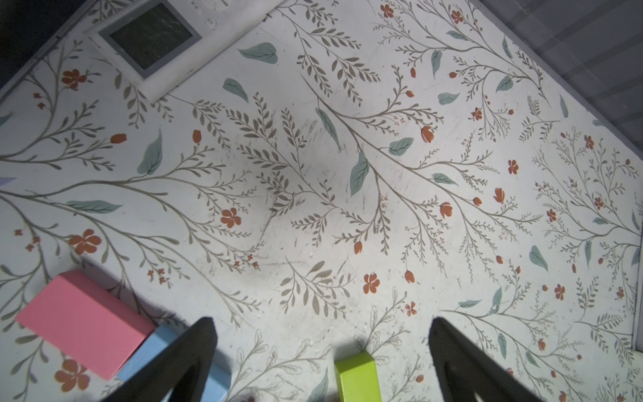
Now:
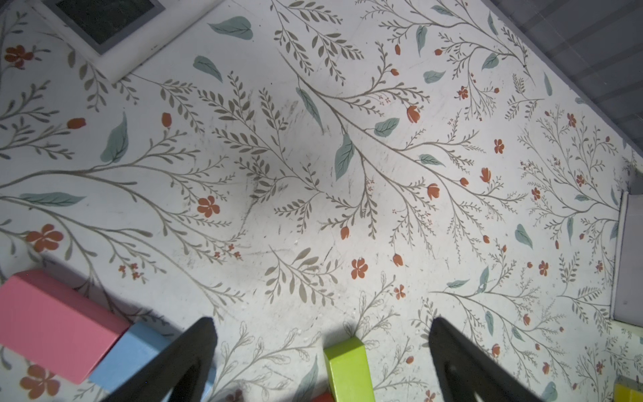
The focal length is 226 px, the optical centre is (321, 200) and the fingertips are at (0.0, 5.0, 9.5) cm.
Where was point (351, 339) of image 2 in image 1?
[362, 353]
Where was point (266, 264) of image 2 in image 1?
[282, 275]
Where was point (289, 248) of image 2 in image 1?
[304, 260]
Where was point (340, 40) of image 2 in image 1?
[358, 64]
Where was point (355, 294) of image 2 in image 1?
[366, 309]
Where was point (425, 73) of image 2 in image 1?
[440, 94]
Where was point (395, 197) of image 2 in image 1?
[408, 214]
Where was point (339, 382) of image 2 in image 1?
[349, 395]
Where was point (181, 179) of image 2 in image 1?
[207, 191]
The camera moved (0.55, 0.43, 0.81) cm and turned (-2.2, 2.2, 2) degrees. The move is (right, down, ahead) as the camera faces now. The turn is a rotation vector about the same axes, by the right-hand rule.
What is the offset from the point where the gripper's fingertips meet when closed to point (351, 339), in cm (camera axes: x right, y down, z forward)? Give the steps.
Match in image 1: (362, 353)
Lens distortion: small
Without the rotation = (362, 353) rotated by (2.2, -2.2, -2) degrees = (357, 338)
Parallax in x = 357 − 351 = 6 px, too small to triangulate
Depth ≈ 18.3 cm
Right of the camera ≈ 2.5 cm
Down from the camera ≈ 10.5 cm
From the fingertips = (right, down, depth) − fingertips = (2.5, 10.5, 18.3) − (0.0, 5.0, 9.5) = (2.5, 5.5, 8.8) cm
Is that point where the fingertips would close? no
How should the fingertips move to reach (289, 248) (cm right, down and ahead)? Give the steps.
Match in image 1: (304, 260)
Lens distortion: small
Without the rotation = (304, 260) rotated by (2.2, -2.2, -2) degrees = (297, 252)
Parallax in x = 297 − 289 = 8 px, too small to triangulate
Depth ≈ 17.7 cm
Right of the camera ≈ -2.5 cm
Down from the camera ≈ 3.5 cm
From the fingertips = (right, down, depth) − fingertips = (-2.5, 3.5, 17.7) − (0.0, 5.0, 9.5) = (-2.5, -1.5, 8.2) cm
Is that point where the fingertips would close? no
